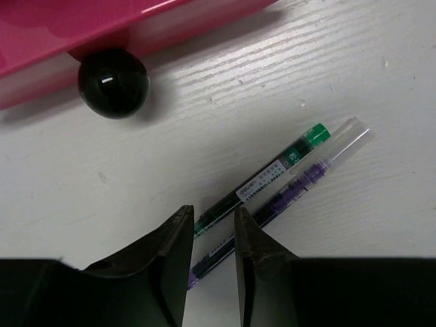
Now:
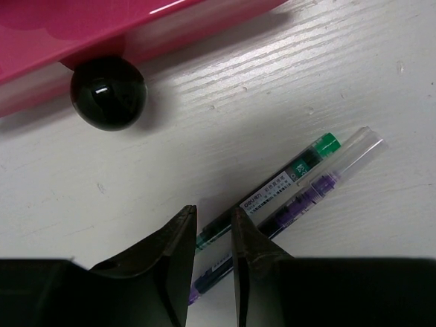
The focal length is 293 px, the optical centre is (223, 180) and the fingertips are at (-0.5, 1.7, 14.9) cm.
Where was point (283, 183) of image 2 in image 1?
[277, 171]
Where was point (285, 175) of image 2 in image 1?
[278, 163]
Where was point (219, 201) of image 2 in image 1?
[216, 188]
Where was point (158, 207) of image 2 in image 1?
[157, 196]
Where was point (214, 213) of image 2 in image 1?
[212, 200]
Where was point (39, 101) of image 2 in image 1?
[44, 93]
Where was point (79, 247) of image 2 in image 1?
[80, 236]
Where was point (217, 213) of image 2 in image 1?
[214, 200]
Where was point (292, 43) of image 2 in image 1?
[284, 39]
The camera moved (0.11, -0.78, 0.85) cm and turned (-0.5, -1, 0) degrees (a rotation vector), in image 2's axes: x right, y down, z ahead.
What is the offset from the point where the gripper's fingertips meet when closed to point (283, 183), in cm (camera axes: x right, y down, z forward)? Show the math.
In image 1: (277, 171)
Lens distortion: small
With the camera's turn undone = (277, 171) rotated by (0.5, 1, 0) degrees = (282, 168)
Parallax in y = 168 − 183 = -15 px
Pixels from centre = 168 − 180 = -12 px
Depth = (focal length × move down − pixels from centre × move ahead) ÷ parallax = (293 × (-0.78) − (-12) × 0.85) ÷ (-15) = (-228.54 − (-10.2)) ÷ (-15) = -218.34 ÷ (-15) = 14.6 cm
Right of the camera = (x − centre x) × depth ÷ focal length = (283 − 223) × 14.6 ÷ 293 = 3.0 cm
Down from the camera = (y − centre y) × depth ÷ focal length = (183 − 180) × 14.6 ÷ 293 = 0.1 cm
From the fingertips = (right, down, depth) − fingertips = (3.0, 0.1, 14.6) − (-0.5, 1.7, 14.9) = (3.5, -1.6, -0.3) cm
Would closing now pinch that exact spot? maybe
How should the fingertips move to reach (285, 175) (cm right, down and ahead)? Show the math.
In image 1: (278, 163)
Lens distortion: small
With the camera's turn undone = (278, 163) rotated by (0.5, 1, 0) degrees = (283, 160)
Parallax in y = 160 − 175 = -15 px
Pixels from centre = 160 − 180 = -20 px
Depth = (focal length × move down − pixels from centre × move ahead) ÷ parallax = (293 × (-0.78) − (-20) × 0.85) ÷ (-15) = (-228.54 − (-17)) ÷ (-15) = -211.54 ÷ (-15) = 14.1 cm
Right of the camera = (x − centre x) × depth ÷ focal length = (285 − 223) × 14.1 ÷ 293 = 3.0 cm
Down from the camera = (y − centre y) × depth ÷ focal length = (175 − 180) × 14.1 ÷ 293 = -0.2 cm
From the fingertips = (right, down, depth) − fingertips = (3.0, -0.2, 14.1) − (-0.5, 1.7, 14.9) = (3.5, -1.9, -0.8) cm
Would closing now pinch that exact spot? no
